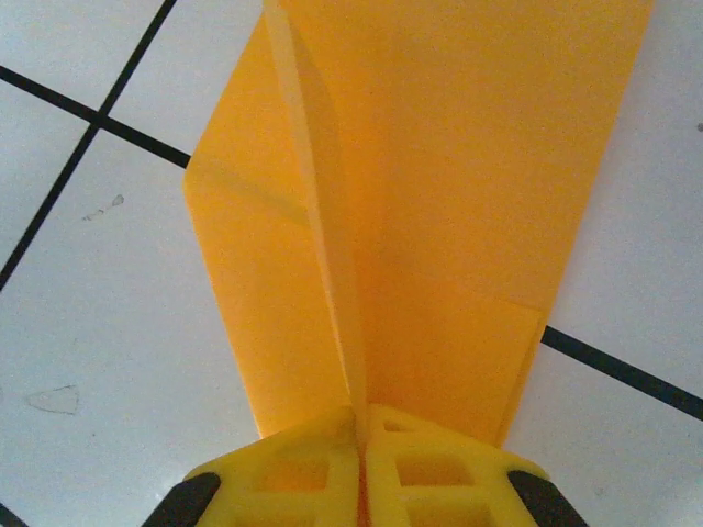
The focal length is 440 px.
What's the left-right and up-down distance between where the gripper is pointing and the paper plane, in cm? right 1.8 centimeters, up 4.2 centimeters
What distance along the pointing axis separates the jaws from the paper plane, in cm? 2.8 centimeters
